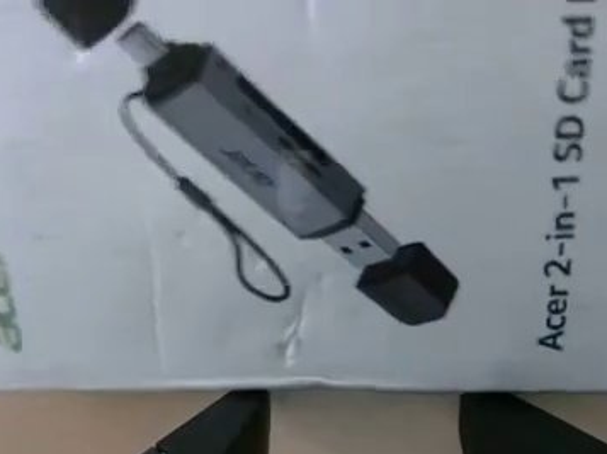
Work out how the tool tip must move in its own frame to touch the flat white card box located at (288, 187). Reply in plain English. 0.016 metres left, 0.044 metres up and 0.009 metres back, relative to the hand.
